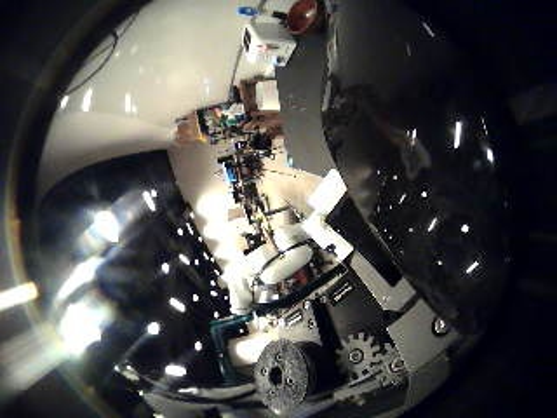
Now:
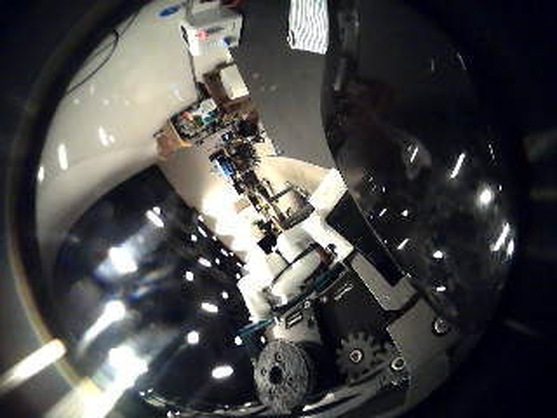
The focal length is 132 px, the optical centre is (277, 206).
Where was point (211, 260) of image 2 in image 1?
[191, 259]
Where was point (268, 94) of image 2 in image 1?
[297, 114]
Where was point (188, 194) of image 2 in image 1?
[186, 189]
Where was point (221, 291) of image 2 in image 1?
[193, 293]
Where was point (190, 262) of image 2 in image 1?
[170, 254]
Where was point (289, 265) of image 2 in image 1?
[283, 253]
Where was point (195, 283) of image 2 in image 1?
[170, 276]
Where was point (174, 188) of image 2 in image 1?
[175, 179]
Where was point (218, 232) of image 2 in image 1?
[205, 234]
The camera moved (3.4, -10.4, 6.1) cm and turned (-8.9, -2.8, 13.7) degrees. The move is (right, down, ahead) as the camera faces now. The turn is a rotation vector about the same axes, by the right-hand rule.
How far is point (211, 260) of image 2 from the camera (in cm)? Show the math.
In image 1: (191, 259)
Lens distortion: too large to triangulate
Estimated depth ≈ 481.1 cm
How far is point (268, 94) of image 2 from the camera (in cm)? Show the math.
In image 1: (297, 114)
Lens distortion: too large to triangulate
Estimated depth ≈ 40.6 cm
